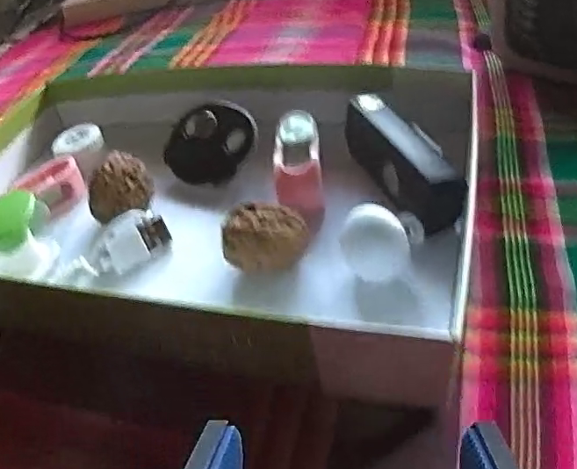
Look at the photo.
Input: Please give distance of the spot at (434,289) from the spot at (487,270). (in cm) Number only.
Output: 2.3
Input: How much deeper does the spot at (299,272) sit in the image than the spot at (350,457)? (in cm) Number only.
Output: 5.3
Input: Estimate the distance that separates the spot at (348,279) and the spot at (299,272). (in cm) Number only.
Output: 1.8
Input: Looking at this photo, would you say the spot at (487,270) is nearer to the camera than the spot at (117,310)?
Output: No
Input: Looking at this photo, what's the depth of the spot at (348,279)? (in cm) Number only.
Output: 18.9
Input: How far apart, point to point, are the spot at (350,457) and the spot at (455,344)? (in cm) Number only.
Output: 4.6
